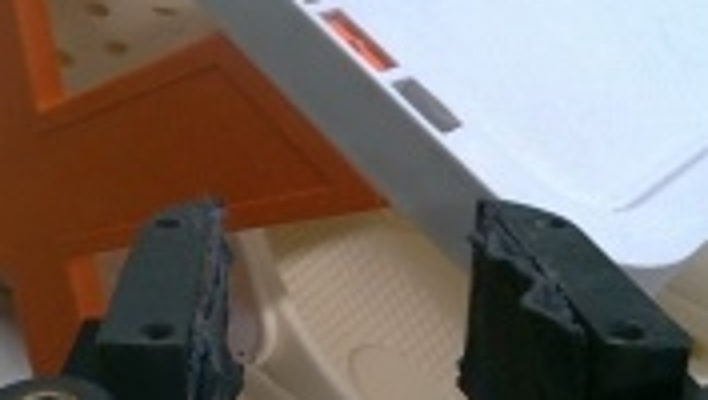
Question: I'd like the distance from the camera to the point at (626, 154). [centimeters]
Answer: Roughly 13.0 cm

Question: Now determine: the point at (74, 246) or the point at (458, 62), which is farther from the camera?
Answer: The point at (74, 246)

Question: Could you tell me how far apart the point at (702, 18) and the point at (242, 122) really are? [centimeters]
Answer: Roughly 9.4 cm

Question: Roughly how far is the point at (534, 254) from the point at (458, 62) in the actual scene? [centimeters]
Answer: Roughly 5.0 cm

